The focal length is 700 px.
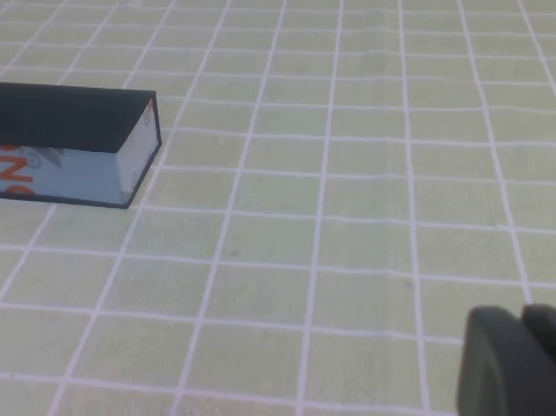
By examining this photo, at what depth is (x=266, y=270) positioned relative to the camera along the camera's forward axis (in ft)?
1.136

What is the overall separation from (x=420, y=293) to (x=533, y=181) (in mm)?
121

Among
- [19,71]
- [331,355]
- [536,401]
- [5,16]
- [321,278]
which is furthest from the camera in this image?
[5,16]

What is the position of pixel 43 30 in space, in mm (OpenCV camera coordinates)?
(-188, -143, 565)

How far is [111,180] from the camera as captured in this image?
1.222 feet

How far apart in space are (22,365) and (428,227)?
0.698 feet

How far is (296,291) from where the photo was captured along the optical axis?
1.101 feet

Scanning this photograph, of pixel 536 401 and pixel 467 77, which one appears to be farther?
pixel 467 77

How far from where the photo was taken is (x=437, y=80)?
508 millimetres

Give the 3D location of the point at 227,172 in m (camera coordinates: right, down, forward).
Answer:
(-0.030, -0.021, 0.412)

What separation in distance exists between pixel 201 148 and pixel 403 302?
16.5 centimetres

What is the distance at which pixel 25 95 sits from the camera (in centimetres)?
40.4

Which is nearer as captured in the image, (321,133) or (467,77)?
(321,133)

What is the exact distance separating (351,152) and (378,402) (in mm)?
184

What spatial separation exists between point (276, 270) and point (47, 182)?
0.136 m

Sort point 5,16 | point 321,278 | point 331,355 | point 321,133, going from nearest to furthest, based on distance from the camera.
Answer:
point 331,355 → point 321,278 → point 321,133 → point 5,16

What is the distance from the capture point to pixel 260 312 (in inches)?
12.74

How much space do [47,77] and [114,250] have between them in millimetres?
203

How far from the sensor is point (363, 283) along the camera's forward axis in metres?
0.341

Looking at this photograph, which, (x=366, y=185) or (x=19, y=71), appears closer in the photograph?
(x=366, y=185)

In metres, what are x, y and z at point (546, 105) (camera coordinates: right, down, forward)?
(0.176, -0.067, 0.480)

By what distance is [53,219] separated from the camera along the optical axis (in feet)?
1.228

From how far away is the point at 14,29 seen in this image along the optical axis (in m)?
0.567
